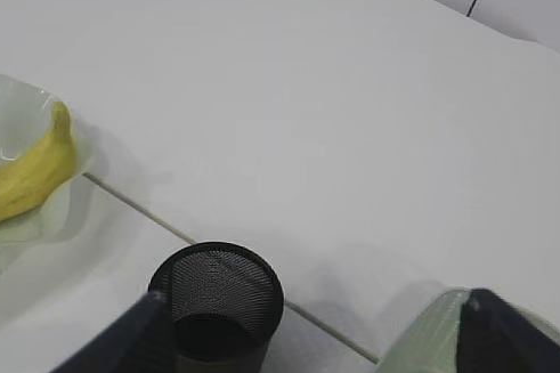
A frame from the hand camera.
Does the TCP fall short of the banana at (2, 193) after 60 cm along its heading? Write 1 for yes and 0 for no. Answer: 0
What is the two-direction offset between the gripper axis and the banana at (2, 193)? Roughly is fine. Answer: left by 9 in and down by 4 in
